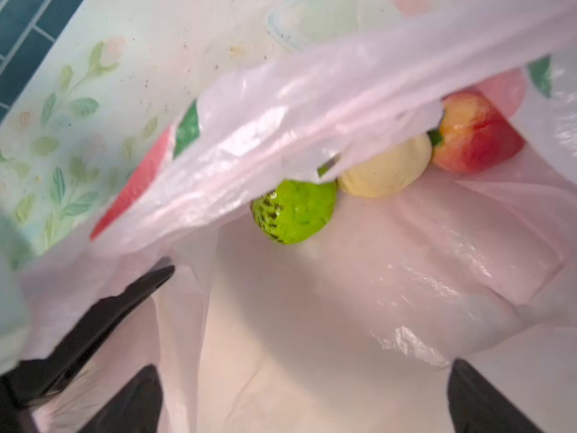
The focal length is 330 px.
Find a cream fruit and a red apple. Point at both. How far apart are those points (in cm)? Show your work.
Cream fruit: at (387, 169), depth ≈ 24.1 cm
Red apple: at (480, 134), depth ≈ 23.1 cm
Offset across the image ≈ 6.7 cm
Depth offset = 24.1 - 23.1 = 1.0 cm
Distance = √(offset across the image² + depth offset²) = √(6.7² + 1.0²) = 6.8 cm
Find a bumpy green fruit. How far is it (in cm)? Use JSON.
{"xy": [294, 211], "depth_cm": 25.7}
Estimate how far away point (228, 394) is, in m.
0.296
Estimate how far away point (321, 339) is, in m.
0.282
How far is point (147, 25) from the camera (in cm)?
43.5
